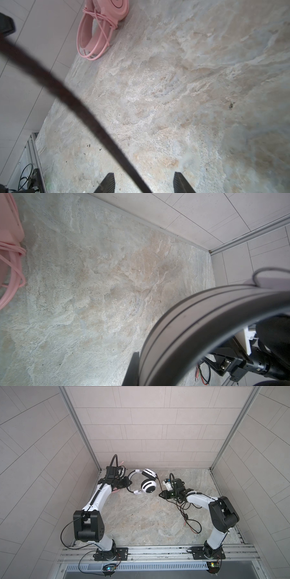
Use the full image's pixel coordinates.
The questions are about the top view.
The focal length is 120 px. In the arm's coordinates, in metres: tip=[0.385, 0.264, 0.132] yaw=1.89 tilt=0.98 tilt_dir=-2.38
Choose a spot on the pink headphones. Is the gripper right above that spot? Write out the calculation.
Pink headphones: at (104, 17)
Going straight down, the gripper lands at: (180, 171)
Offset right in the image ≈ -0.140 m
Offset up in the image ≈ 0.355 m
Image right, in the arm's axes = (cos(yaw), sin(yaw)) = (cos(1.89), sin(1.89)) = (-0.314, 0.949)
Image up, in the arm's axes = (-sin(yaw), cos(yaw)) = (-0.949, -0.314)
Move = offset right × image right + offset up × image up = -0.140 × (-0.314, 0.949) + 0.355 × (-0.949, -0.314) = (-0.293, -0.244) m
Goal = tip + move = (0.385, 0.264) + (-0.293, -0.244) = (0.092, 0.020) m
Distance to move = √((-0.293)² + (-0.244)²) = 0.381 m
Lined up (within 0.02 m)? 0.381 ≥ 0.02, so no
